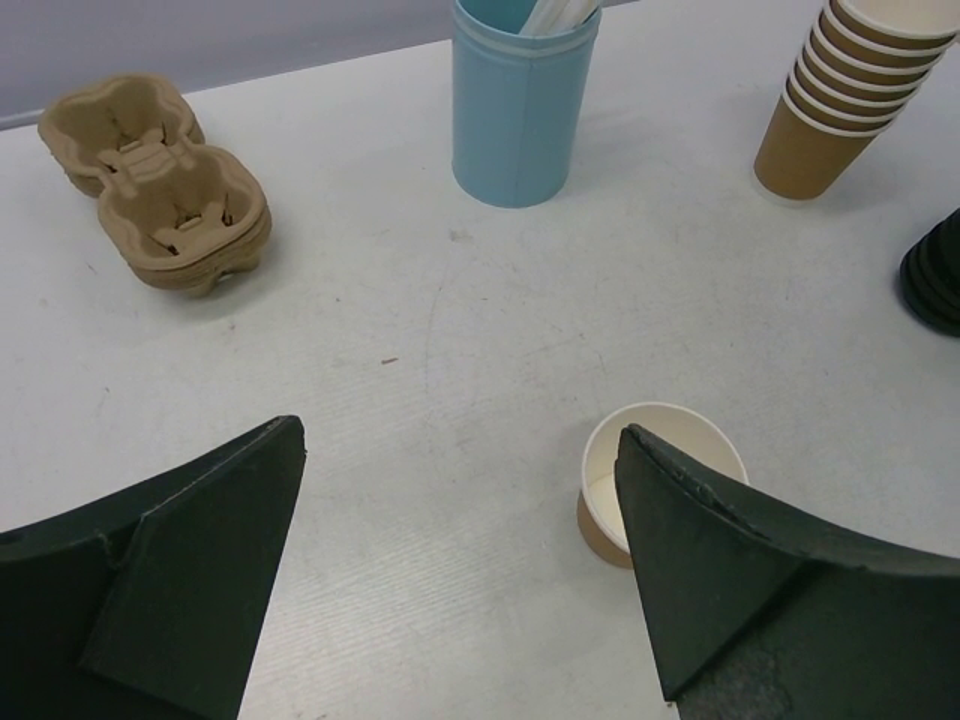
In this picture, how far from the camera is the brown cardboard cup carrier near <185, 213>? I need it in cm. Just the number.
43.5

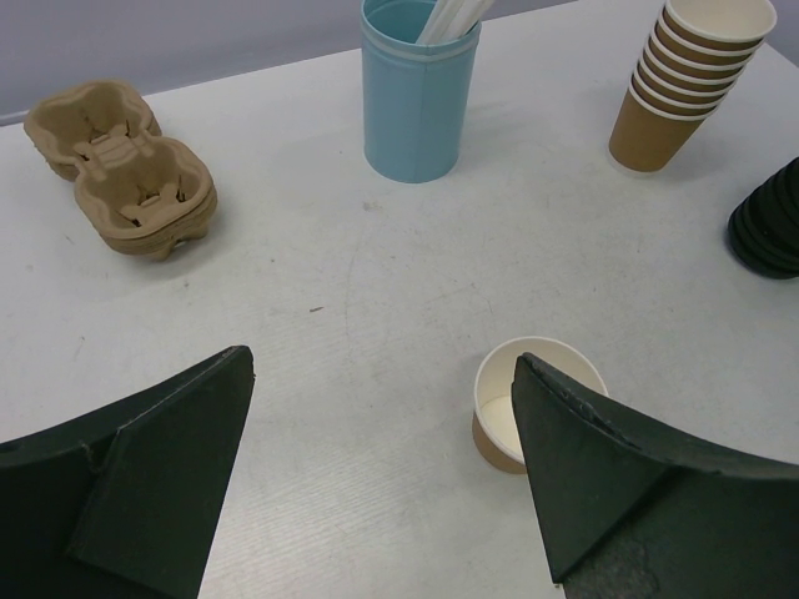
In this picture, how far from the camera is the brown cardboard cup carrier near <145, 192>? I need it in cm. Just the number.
44.7

